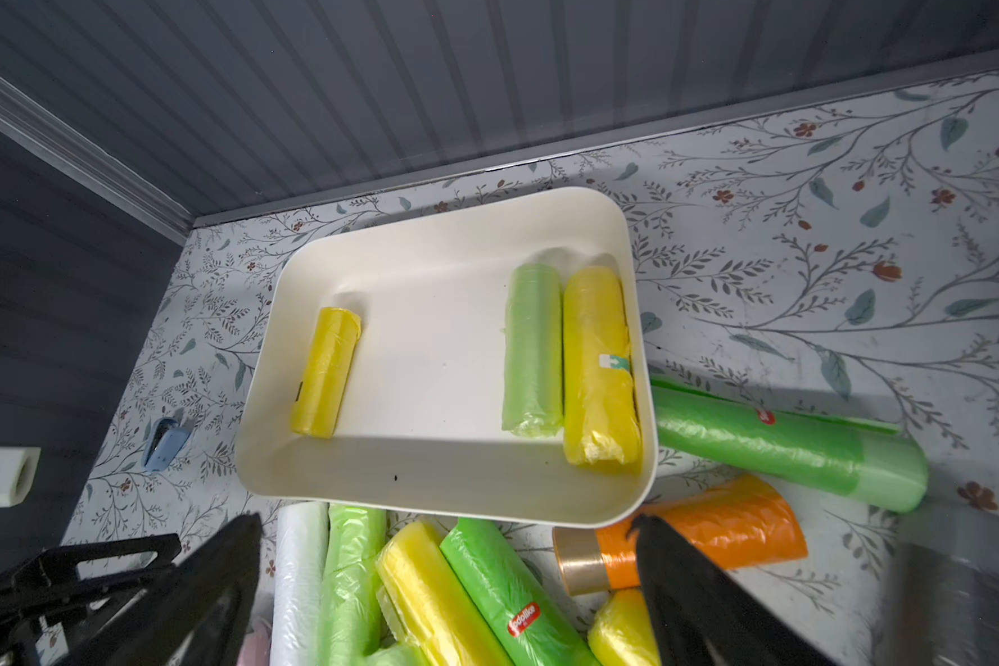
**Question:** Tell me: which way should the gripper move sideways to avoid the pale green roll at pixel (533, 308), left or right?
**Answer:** Left

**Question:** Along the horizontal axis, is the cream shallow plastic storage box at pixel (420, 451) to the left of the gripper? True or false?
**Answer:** True

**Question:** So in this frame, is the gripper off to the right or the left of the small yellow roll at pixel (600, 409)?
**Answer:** Left

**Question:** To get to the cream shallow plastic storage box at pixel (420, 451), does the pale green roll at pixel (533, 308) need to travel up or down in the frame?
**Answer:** Down

